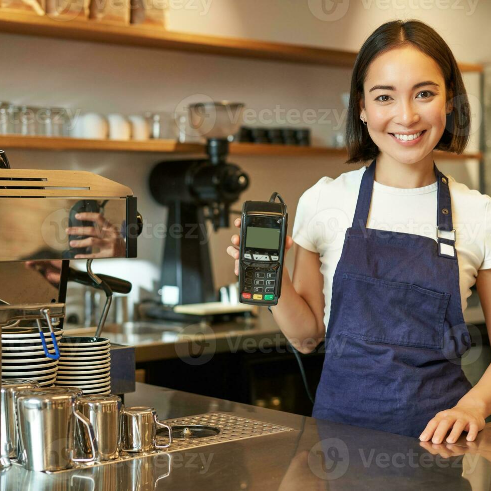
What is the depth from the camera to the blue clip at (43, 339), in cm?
129.0
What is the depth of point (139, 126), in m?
3.137
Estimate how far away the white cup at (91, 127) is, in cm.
302.3
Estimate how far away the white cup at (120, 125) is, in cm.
307.4
